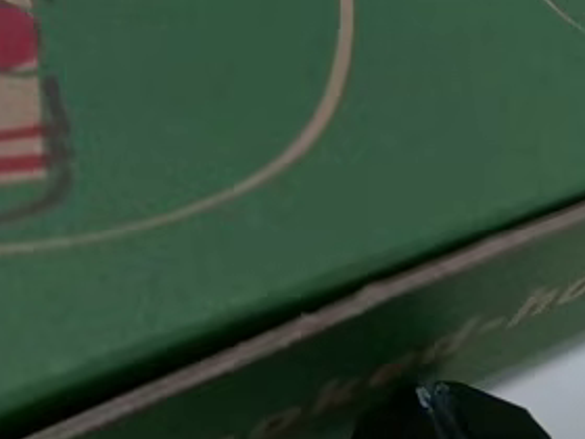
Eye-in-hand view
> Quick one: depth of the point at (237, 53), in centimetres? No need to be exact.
About 8 centimeters from the camera.
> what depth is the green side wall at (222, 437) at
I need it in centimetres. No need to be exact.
About 8 centimeters from the camera.
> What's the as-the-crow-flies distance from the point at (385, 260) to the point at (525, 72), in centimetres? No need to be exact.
About 3 centimeters, straight-line.
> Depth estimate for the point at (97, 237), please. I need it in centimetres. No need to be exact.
Roughly 7 centimeters.
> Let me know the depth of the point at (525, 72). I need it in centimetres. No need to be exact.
The depth is 9 centimeters.
